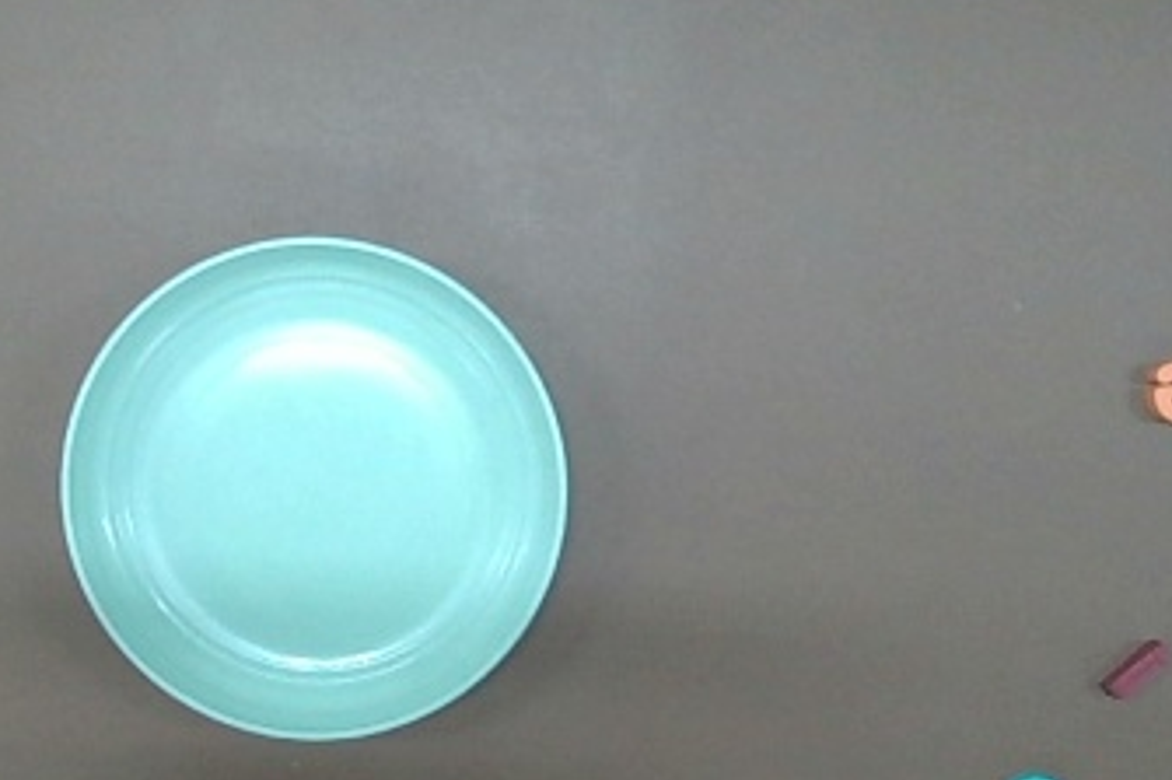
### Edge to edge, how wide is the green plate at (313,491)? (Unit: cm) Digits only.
19.7

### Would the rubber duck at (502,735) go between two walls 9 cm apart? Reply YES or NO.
not found

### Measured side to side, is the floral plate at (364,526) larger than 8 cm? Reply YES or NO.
no floral plate visible

